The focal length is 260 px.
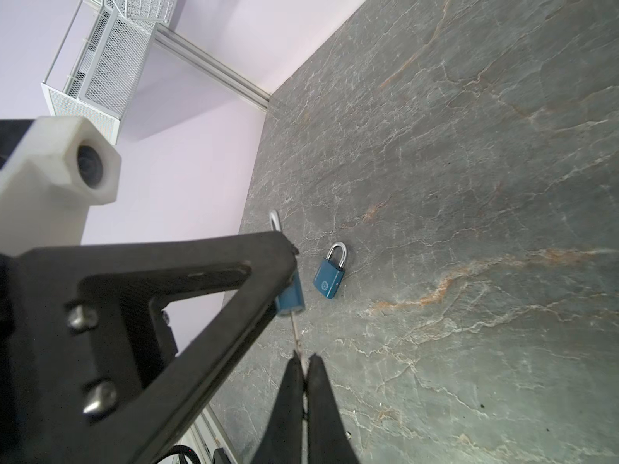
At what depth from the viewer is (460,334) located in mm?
204

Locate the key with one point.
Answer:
[294,329]

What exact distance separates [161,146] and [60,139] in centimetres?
57.1

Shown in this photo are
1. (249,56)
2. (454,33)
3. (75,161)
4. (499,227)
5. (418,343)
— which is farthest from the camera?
(249,56)

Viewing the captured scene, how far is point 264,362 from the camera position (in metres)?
0.41

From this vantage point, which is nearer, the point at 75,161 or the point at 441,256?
the point at 75,161

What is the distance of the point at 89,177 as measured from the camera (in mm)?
119

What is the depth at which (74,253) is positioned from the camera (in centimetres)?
7.7

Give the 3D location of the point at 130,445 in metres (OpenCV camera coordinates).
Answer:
(-0.043, 0.048, 0.064)

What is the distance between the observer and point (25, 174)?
0.10 metres

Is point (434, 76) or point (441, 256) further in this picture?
point (434, 76)

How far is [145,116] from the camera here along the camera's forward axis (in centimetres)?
58.4

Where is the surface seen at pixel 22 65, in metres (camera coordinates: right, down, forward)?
(-0.541, -0.293, 0.467)

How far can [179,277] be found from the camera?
0.300 ft

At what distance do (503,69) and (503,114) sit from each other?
4.2cm

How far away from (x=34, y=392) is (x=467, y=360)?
231 mm

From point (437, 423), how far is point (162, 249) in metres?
0.23

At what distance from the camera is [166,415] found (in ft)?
0.23
